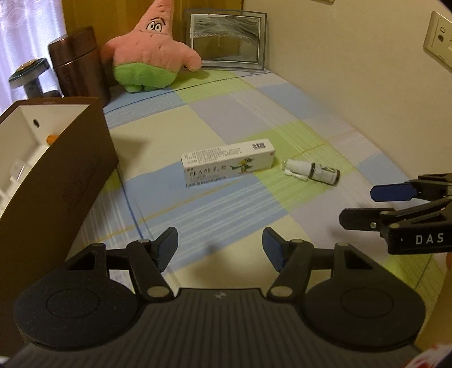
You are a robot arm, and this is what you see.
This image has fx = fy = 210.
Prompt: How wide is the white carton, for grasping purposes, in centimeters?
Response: A gripper closing on the white carton needs an opening of about 4.4 cm.

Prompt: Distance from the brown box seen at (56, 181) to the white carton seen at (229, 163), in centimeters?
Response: Straight-line distance, the white carton to the brown box: 20.9 cm.

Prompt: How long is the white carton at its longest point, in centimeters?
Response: The true length of the white carton, not its pixel size, is 12.4 cm.

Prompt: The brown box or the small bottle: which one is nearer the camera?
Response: Between the brown box and the small bottle, the one that comes first in depth is the brown box.

